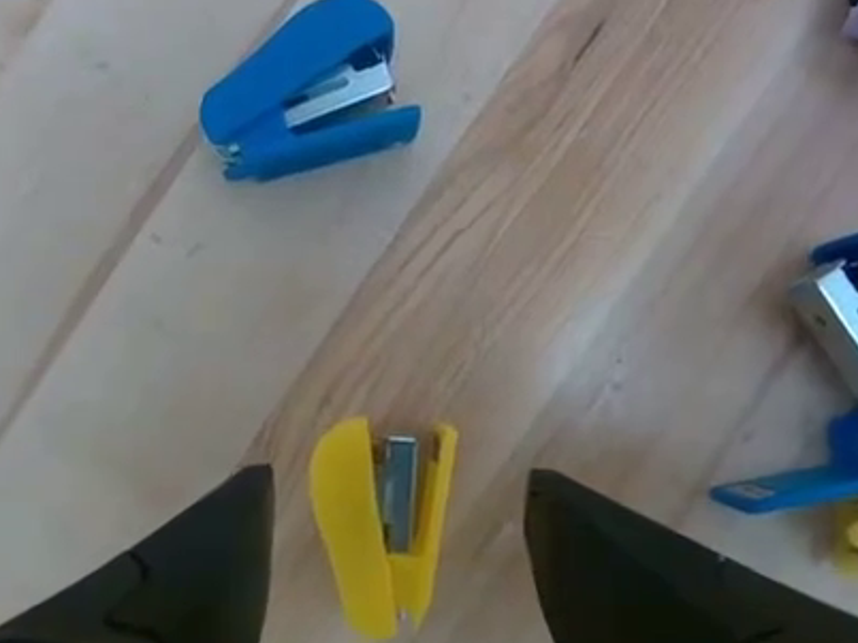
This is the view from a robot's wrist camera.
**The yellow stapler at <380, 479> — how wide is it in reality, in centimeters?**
The yellow stapler at <380, 479>: about 2.2 centimeters.

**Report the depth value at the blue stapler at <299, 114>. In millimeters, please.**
The depth is 127 millimeters.

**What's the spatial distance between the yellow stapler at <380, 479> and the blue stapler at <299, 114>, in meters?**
About 0.068 meters.

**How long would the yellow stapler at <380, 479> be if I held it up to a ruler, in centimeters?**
Estimated 3.5 centimeters.

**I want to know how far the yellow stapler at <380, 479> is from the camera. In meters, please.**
The depth is 0.126 meters.

